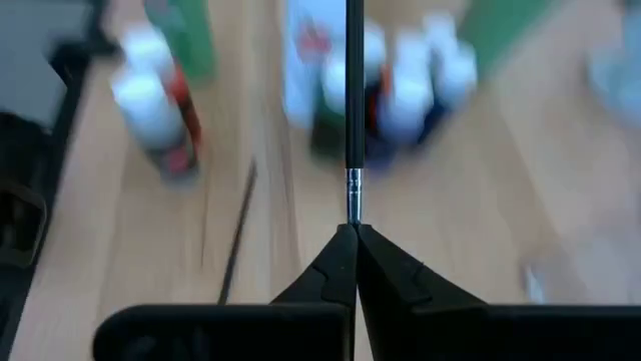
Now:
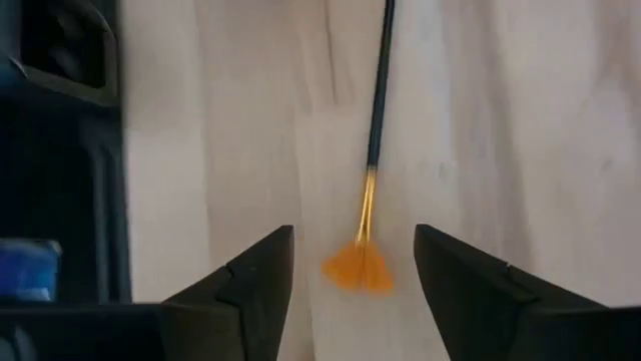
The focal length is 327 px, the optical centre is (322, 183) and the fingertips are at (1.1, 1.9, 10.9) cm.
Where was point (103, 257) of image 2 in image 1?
out of view
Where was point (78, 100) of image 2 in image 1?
[5, 262]
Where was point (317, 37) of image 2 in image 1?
[196, 230]
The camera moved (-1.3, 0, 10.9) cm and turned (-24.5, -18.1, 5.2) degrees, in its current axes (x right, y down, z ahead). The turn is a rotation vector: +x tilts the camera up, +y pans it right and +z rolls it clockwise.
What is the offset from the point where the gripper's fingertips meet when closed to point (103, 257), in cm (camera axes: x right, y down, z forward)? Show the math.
Same point in image 1: out of view, so can't triangulate
Depth by eye ≈ 15.8 cm
Right of the camera = (x - centre x) × depth / focal length = (103 - 322) × 15.8 / 327 = -10.6 cm
Down from the camera = (y - centre y) × depth / focal length = (257 - 183) × 15.8 / 327 = 3.6 cm
Offset = (right, down, depth) - fingertips = (-10.6, 3.6, 15.8) - (1.1, 1.9, 10.9) = (-11.7, 1.7, 4.9) cm
Between the fingers? no
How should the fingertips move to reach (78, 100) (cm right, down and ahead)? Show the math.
Same point in image 1: (5, 262)
Lens distortion: small
Corrected for the turn = (5, 262) rotated by (24.5, 18.1, -5.2) degrees = (167, 136)
Disparity in x = 167 - 78 = 89 px
Pixels from centre = 167 - 322 = -155 px
Depth = (focal length × move right - pixels from centre × move ahead) / disparity = (327 × (-1.3) - (-155) × 10.9) / 89 = (-425.1 - (-1689.5)) / 89 = 1264.4 / 89 = 14.2 cm
Right of the camera = (x - centre x) × depth / focal length = (78 - 322) × 14.2 / 327 = -10.6 cm
Down from the camera = (y - centre y) × depth / focal length = (100 - 183) × 14.2 / 327 = -3.6 cm
Offset = (right, down, depth) - fingertips = (-10.6, -3.6, 14.2) - (1.1, 1.9, 10.9) = (-11.7, -5.5, 3.3) cm
Between the fingers? no
